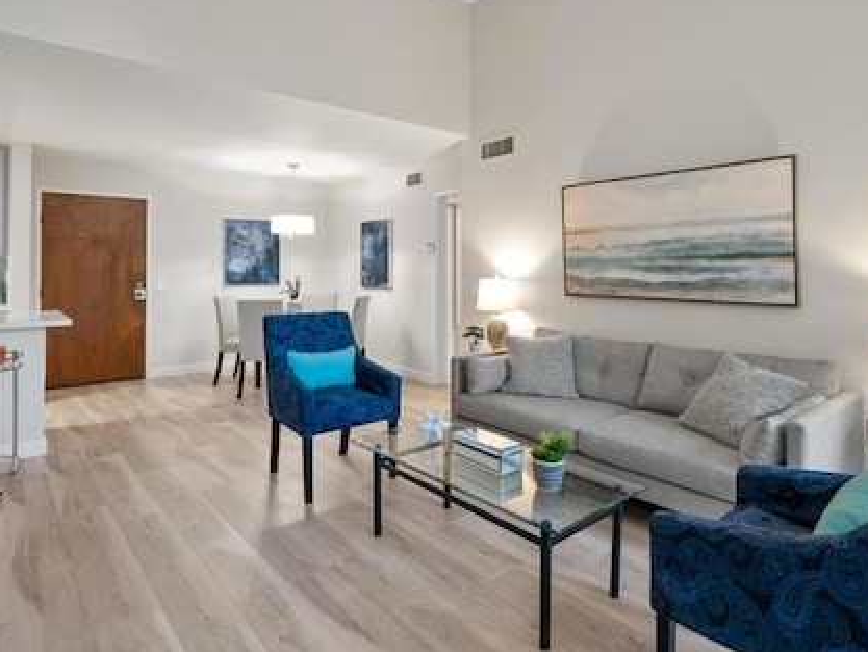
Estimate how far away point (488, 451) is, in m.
2.43
